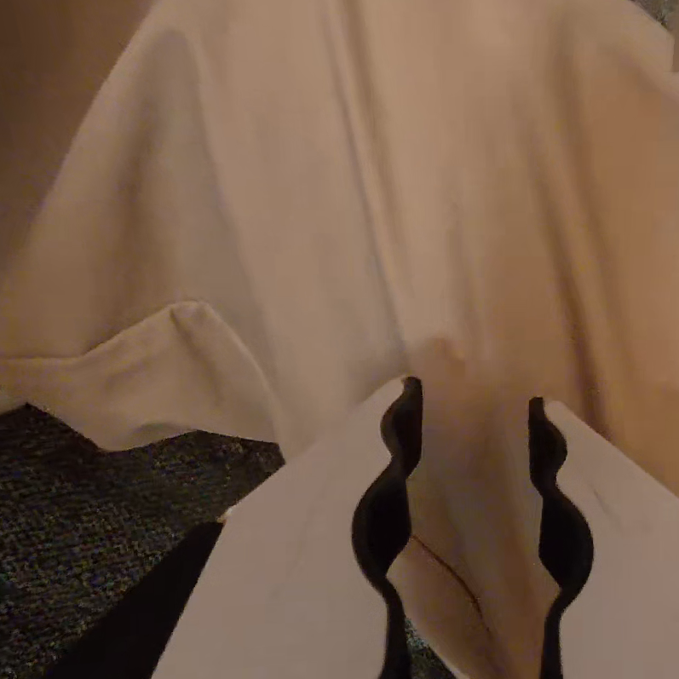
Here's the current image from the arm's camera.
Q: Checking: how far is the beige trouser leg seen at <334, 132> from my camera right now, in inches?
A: It's about 6.9 inches away.
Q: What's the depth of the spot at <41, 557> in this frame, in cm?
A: It's 64.2 centimeters away.
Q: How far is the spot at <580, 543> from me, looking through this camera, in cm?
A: 8.8 centimeters.
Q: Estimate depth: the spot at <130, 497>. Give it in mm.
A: Looks like 671 millimeters.
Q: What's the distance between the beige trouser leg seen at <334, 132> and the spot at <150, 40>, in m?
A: ~0.050 meters
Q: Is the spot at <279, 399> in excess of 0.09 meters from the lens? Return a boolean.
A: true
